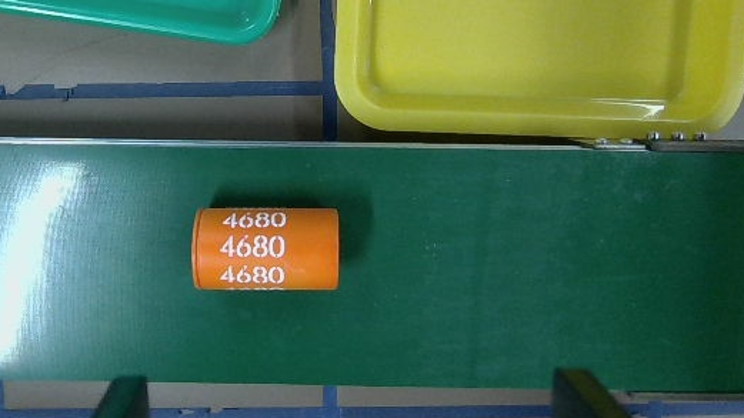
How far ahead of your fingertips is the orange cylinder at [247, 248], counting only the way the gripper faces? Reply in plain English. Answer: The along-axis distance from the fingertips to the orange cylinder at [247, 248] works out to 20 cm.
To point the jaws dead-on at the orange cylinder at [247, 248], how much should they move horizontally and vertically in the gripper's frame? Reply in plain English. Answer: To line the gripper up with the orange cylinder at [247, 248] in its own frame, it should move 4 cm to the left and 2 cm down.
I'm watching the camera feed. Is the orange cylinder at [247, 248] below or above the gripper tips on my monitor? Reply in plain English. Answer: The orange cylinder at [247, 248] appears above the gripper tips in the camera image.
